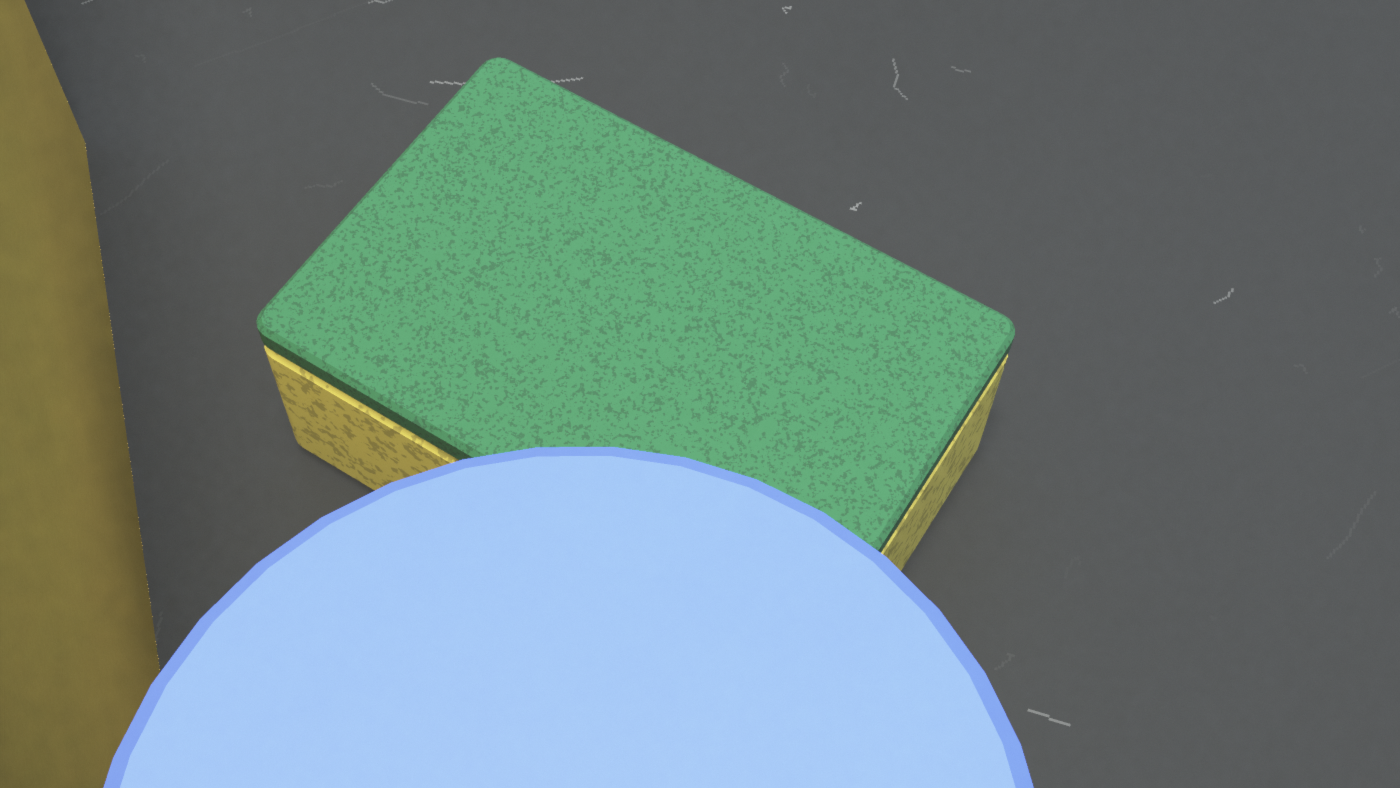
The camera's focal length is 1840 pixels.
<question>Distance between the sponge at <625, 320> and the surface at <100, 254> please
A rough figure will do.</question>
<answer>about 0.12 metres</answer>
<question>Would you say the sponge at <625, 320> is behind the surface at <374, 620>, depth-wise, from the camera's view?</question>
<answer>yes</answer>
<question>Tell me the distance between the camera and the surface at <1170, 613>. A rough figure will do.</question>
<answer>about 0.32 metres</answer>
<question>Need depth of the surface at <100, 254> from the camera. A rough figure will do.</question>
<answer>about 0.35 metres</answer>
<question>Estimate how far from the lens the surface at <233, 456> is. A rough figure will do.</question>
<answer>about 0.33 metres</answer>
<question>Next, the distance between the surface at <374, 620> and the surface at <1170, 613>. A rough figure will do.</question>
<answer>about 0.20 metres</answer>
